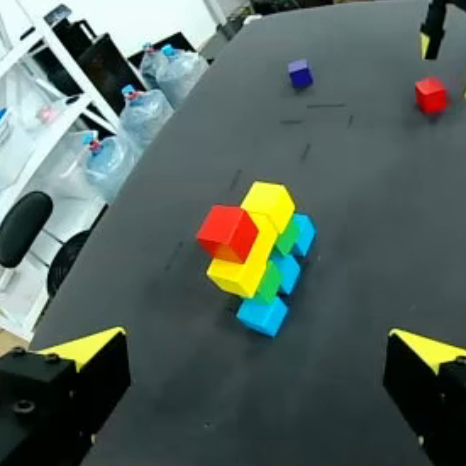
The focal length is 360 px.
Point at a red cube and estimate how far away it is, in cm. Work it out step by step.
Pixel: (229, 231)
Edge pixels: (215, 258), (239, 209)
Size in pixels = sqrt((239 - 215)**2 + (258 - 209)**2) = 55 px
Real size ~ 4.0 cm
Depth = focal length * real size / size in pixels = 360 * 4.0 / 55 = 26.2 cm
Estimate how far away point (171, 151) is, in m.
0.56
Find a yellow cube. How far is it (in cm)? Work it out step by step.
Pixel: (266, 197)
Edge pixels: (250, 188), (290, 216)
Size in pixels = sqrt((290 - 250)**2 + (216 - 188)**2) = 49 px
Real size ~ 4.1 cm
Depth = focal length * real size / size in pixels = 360 * 4.1 / 49 = 30.1 cm
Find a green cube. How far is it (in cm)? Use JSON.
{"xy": [270, 282], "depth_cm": 29.3}
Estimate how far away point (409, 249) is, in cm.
30.8
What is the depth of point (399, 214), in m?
0.33
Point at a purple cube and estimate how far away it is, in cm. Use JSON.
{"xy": [300, 77], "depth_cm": 52.0}
